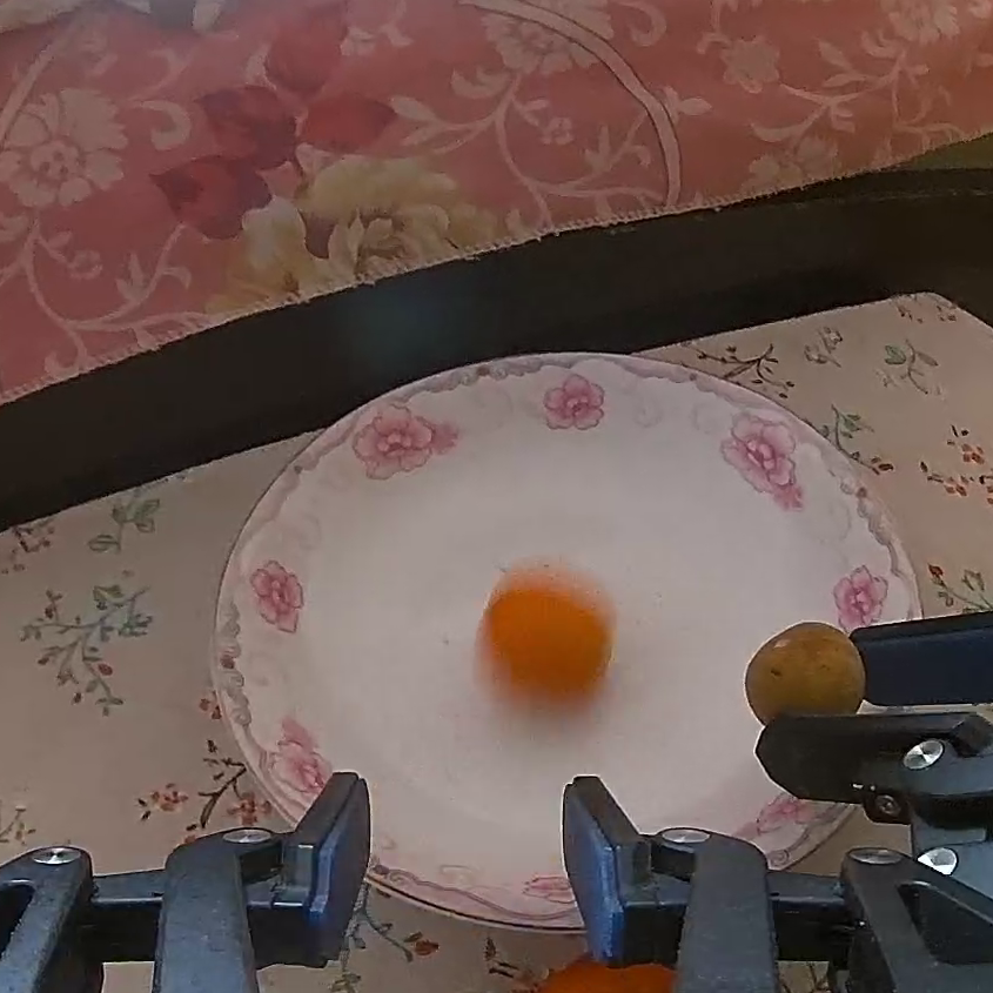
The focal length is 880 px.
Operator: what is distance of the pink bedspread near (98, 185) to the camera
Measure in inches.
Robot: I'd estimate 9.4 inches.
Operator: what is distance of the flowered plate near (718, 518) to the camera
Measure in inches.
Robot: I'd estimate 10.0 inches.
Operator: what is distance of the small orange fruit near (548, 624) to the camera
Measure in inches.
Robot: I'd estimate 8.6 inches.
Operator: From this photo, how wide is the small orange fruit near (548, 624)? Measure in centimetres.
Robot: My estimate is 3.4 centimetres.
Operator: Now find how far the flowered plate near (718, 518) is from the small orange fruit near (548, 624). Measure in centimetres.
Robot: I get 7.1 centimetres.
